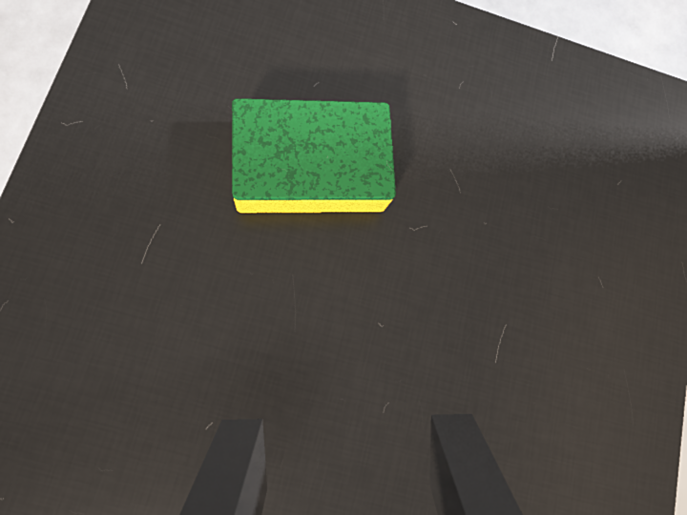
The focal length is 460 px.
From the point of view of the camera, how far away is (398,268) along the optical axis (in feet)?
1.144

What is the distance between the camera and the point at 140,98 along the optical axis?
346 mm

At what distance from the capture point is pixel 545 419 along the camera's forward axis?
0.343 metres

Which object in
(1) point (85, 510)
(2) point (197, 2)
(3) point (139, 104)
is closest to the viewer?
(1) point (85, 510)

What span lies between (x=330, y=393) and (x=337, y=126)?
18.7 centimetres

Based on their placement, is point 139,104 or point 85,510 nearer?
point 85,510

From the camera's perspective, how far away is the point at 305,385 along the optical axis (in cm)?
32.3

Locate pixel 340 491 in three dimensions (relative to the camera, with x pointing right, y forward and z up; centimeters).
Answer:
(-0.2, 31.3, -15.8)

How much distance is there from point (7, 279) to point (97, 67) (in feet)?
0.544

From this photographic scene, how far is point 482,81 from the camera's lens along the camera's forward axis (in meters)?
0.390

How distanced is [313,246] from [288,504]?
0.175 m

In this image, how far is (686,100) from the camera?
41.6 centimetres

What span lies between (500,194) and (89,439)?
1.122 feet

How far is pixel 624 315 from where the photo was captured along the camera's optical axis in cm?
36.7

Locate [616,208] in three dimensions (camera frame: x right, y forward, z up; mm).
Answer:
(226, 385, 41)

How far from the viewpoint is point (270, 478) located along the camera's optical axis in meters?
0.309

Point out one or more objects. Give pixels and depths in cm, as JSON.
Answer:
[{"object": "sponge", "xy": [311, 155], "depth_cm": 31.9}]
